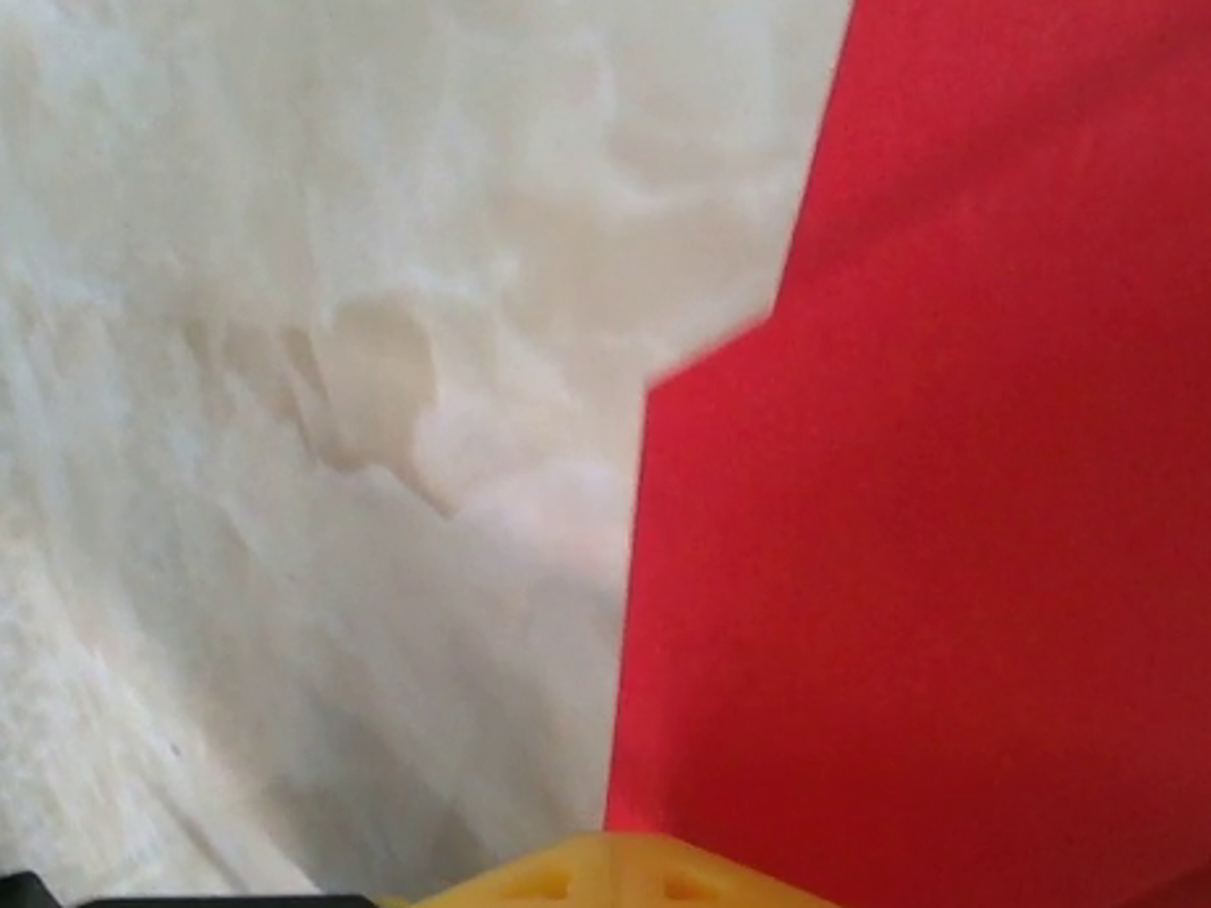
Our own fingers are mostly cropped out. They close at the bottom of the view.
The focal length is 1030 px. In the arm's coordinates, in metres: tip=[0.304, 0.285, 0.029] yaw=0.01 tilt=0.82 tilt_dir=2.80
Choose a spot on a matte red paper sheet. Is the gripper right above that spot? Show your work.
Matte red paper sheet: pixel (1039, 645)
Spot straight below the gripper: (737, 822)
Error right in the picture ≈ 0.029 m
Error up in the picture ≈ 0.027 m
Picture right, in the arm's axes = (cos(yaw), sin(yaw)) = (cos(0.01), sin(0.01)) = (1.000, 0.010)
Picture up, in the arm's axes = (-sin(yaw), cos(yaw)) = (-0.010, 1.000)
Move = error right · picture right + error up · picture up = 0.029 · (1.000, 0.010) + 0.027 · (-0.010, 1.000) = (0.029, 0.027) m
New position = tip + move = (0.304, 0.285) + (0.029, 0.027) = (0.333, 0.312) m
Distance to move = √(0.029² + 0.027²) = 0.040 m
Lined up (within 0.02 m)? 0.040 ≥ 0.02, so no
